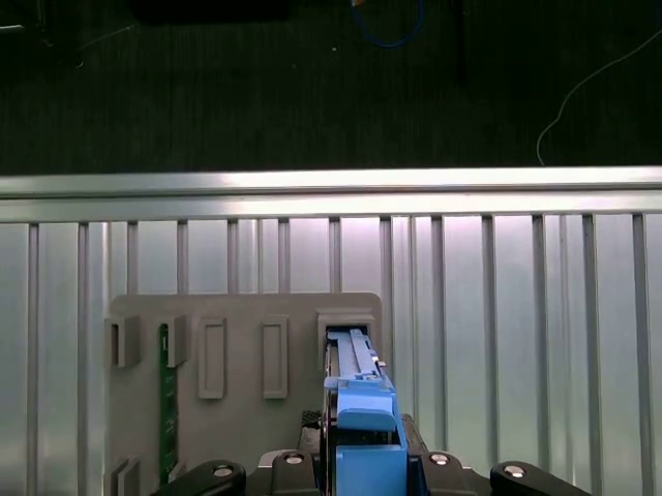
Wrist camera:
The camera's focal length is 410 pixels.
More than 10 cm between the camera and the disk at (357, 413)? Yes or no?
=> yes
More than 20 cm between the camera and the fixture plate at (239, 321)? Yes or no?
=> yes
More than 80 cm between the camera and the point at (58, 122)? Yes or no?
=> yes
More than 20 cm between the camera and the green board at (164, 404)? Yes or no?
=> yes
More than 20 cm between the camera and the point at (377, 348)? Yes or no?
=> yes
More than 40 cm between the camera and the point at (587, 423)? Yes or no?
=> no
